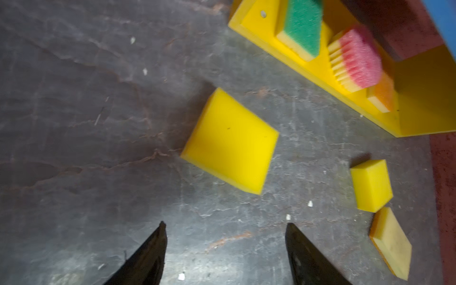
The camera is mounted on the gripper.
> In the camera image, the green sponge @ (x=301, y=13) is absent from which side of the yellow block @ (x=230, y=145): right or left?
left
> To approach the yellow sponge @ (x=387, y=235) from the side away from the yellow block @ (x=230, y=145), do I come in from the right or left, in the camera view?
right
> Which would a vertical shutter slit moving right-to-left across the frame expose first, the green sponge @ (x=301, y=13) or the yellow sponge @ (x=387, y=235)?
the yellow sponge
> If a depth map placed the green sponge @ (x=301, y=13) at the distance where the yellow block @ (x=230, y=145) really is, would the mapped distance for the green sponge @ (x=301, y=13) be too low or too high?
too low
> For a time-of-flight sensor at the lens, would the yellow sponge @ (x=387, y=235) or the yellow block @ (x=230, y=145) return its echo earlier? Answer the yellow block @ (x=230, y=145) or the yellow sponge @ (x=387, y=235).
the yellow block
